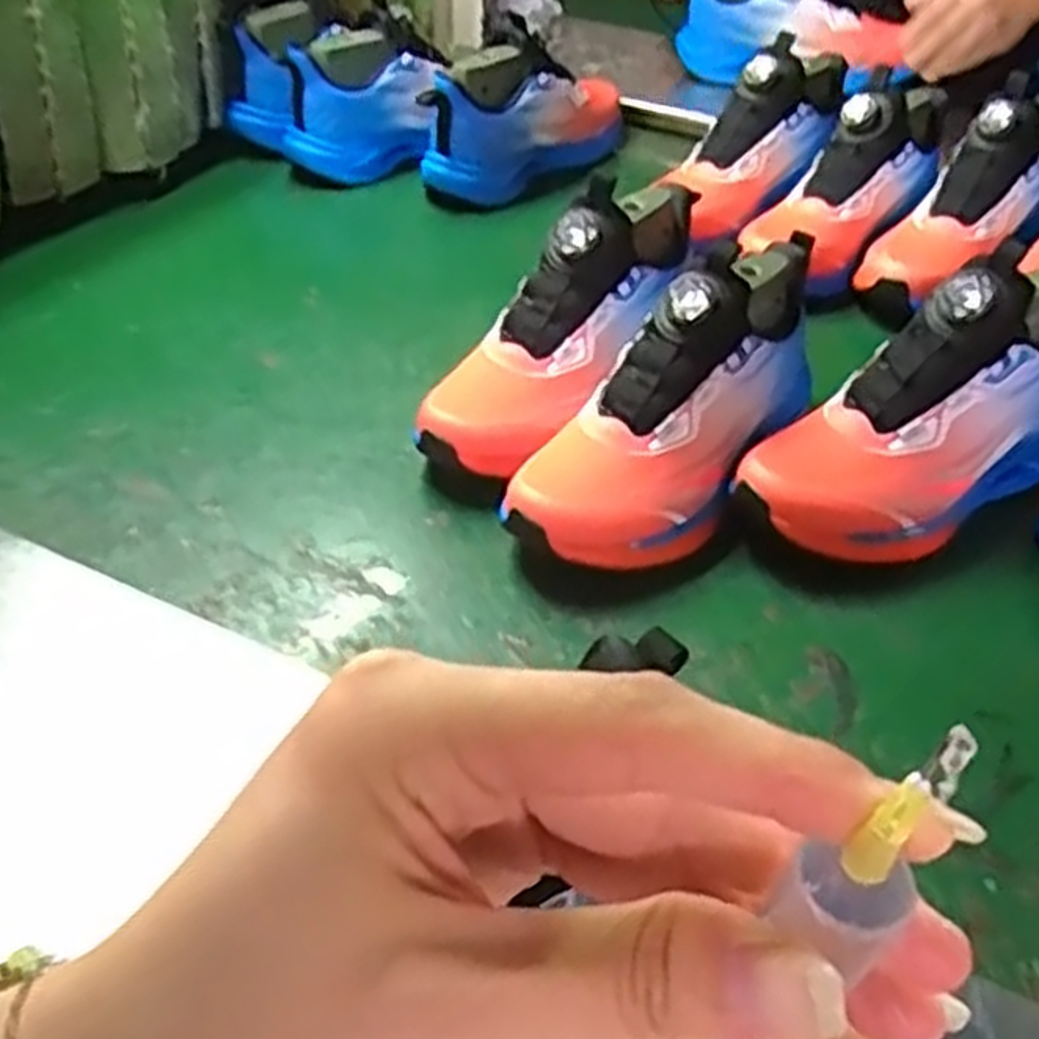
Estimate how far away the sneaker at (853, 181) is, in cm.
92.8
